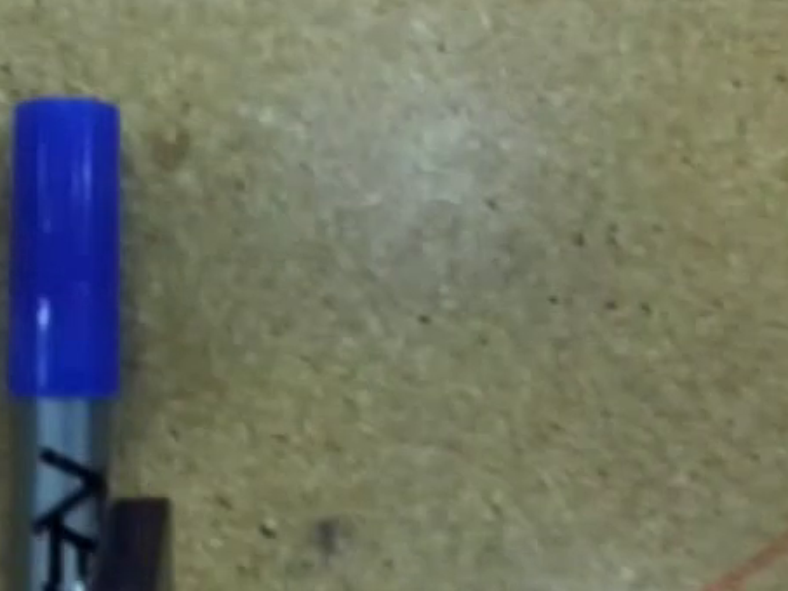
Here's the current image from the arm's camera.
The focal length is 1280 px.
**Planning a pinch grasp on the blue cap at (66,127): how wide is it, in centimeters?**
Close to 1.6 cm.

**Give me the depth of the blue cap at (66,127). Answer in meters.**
Maybe 0.190 m.

